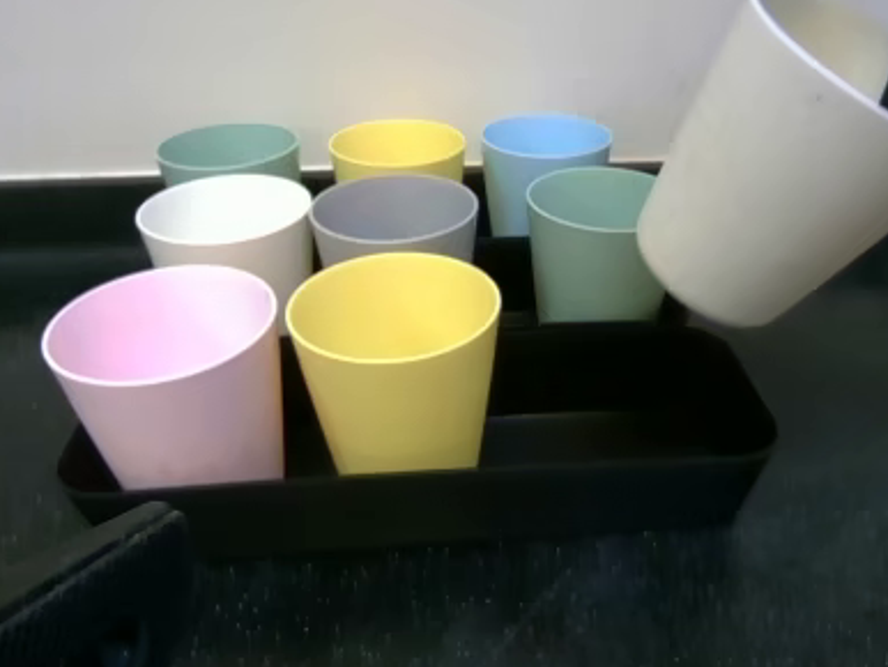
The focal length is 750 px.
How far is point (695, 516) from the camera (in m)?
0.282
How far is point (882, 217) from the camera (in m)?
0.195
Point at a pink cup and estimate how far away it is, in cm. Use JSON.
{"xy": [162, 343], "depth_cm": 28.1}
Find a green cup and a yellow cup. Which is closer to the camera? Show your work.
Green cup: pixel (596, 286), depth ~ 32.7 cm
Yellow cup: pixel (392, 313), depth ~ 29.6 cm
Depths: 29.6 < 32.7
Closer: yellow cup
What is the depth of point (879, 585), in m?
0.269
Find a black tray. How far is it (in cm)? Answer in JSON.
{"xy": [631, 431], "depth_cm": 33.6}
